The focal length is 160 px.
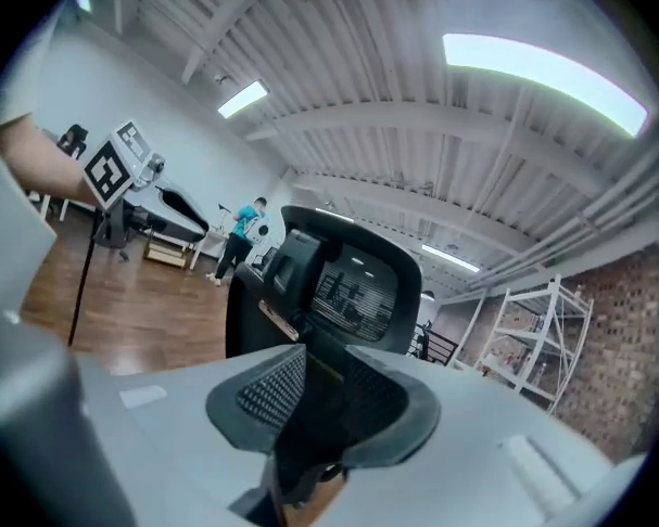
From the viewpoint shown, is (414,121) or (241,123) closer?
(414,121)

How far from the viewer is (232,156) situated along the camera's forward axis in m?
2.692

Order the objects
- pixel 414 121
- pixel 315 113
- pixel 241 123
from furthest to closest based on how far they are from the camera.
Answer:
pixel 241 123, pixel 315 113, pixel 414 121

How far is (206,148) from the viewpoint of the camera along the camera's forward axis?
2242 mm

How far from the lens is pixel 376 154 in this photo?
7.193 feet

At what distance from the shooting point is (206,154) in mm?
2306

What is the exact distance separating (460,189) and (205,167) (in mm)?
4352

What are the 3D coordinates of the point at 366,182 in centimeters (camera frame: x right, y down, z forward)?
(72.2, -157.2, 295.9)

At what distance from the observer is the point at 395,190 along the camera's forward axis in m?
2.680

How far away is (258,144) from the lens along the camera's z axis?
2.938m

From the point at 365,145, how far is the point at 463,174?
1.427 meters

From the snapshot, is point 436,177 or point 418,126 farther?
point 436,177

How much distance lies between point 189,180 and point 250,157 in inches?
53.03

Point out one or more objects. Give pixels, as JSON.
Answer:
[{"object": "chair", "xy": [341, 285]}]

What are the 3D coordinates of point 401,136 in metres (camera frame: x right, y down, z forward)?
(0.903, -1.593, 1.650)

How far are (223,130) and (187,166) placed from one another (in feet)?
3.176

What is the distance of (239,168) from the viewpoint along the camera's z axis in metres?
2.923

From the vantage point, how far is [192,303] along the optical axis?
1631 millimetres
